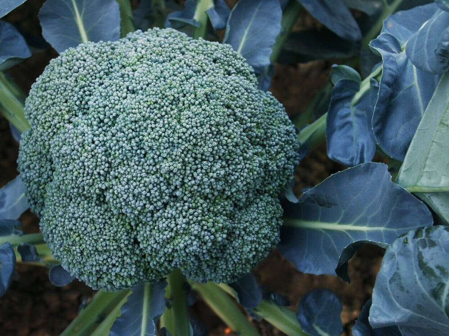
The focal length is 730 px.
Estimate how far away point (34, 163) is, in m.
0.47
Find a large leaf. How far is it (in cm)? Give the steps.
Position in the image: (401, 83)
Edge pixels: (395, 157), (406, 10)
Apparent size = sqrt((406 - 395)**2 + (157 - 10)**2) = 147 px
Real size ~ 9.2 cm
Distance = focal length * real size / apparent size = 730 * 9.2 / 147 = 45.7 cm
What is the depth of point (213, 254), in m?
0.46
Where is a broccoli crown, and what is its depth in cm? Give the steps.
Position in the image: (155, 159)
Edge pixels: (31, 125), (282, 190)
Apparent size = sqrt((282 - 31)**2 + (190 - 125)**2) = 259 px
Real size ~ 16.1 cm
Distance = focal length * real size / apparent size = 730 * 16.1 / 259 = 45.4 cm
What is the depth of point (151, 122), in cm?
43.8
